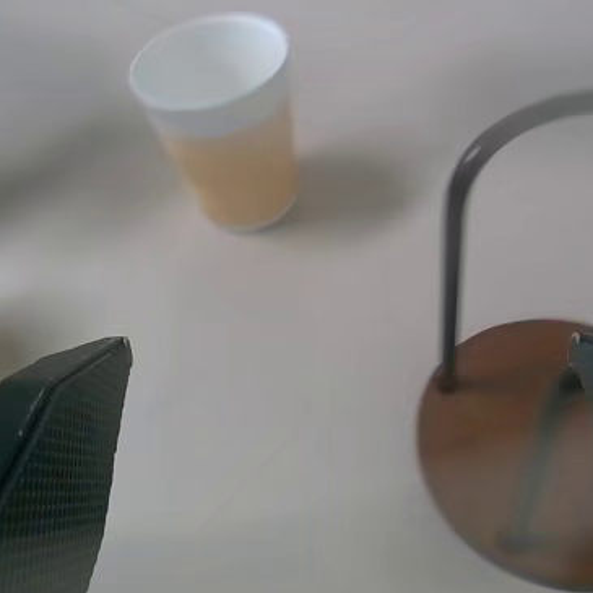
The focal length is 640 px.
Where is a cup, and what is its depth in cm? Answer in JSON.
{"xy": [210, 78], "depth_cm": 30.8}
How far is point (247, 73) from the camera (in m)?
0.304
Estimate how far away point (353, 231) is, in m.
0.322
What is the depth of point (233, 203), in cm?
32.0
